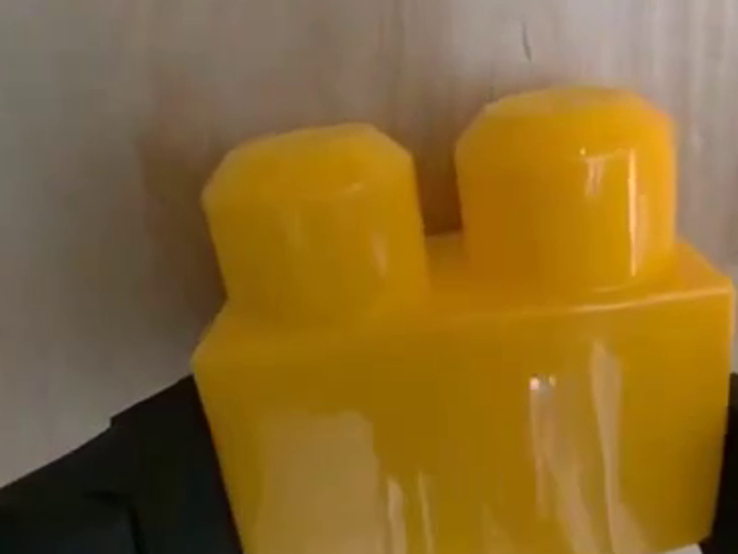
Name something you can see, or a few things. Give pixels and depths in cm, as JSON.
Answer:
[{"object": "yellow block", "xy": [465, 354], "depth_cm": 7.3}]

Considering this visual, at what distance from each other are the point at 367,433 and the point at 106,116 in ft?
0.167

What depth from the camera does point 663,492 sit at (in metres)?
0.079

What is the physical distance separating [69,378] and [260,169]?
0.158ft

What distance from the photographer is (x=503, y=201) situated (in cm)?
7.2

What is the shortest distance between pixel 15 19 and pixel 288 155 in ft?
0.124

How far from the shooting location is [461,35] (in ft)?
0.268

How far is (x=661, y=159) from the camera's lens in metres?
0.071

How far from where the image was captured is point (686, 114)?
3.41 inches

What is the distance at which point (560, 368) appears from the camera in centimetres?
7.3

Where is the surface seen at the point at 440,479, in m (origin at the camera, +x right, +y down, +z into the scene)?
(0.009, 0.024, 0.078)

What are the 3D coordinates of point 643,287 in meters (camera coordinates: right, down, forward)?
(0.031, 0.001, 0.073)

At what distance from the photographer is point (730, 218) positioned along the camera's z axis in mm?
93

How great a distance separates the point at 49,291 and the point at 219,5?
45mm

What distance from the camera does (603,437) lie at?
7.6 centimetres
